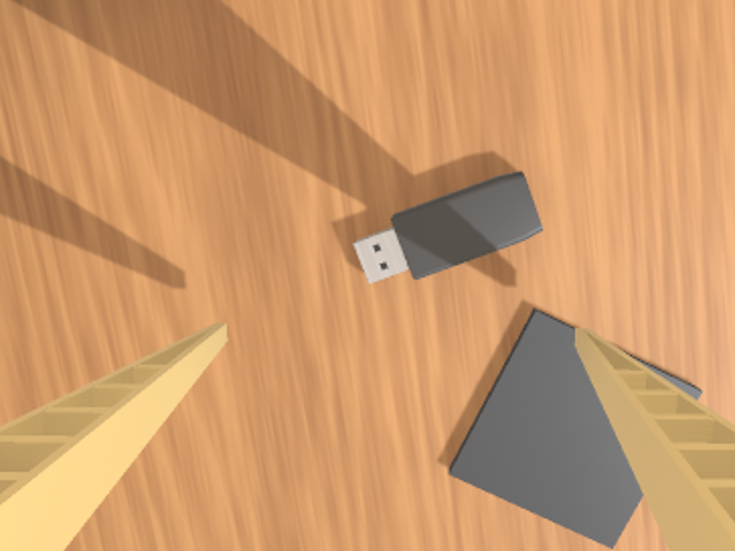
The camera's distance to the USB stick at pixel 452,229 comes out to 15.3 cm.
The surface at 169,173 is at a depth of 16.6 cm.
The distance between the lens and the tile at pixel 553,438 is 16.9 cm.
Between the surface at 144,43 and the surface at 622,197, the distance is 13.7 cm.
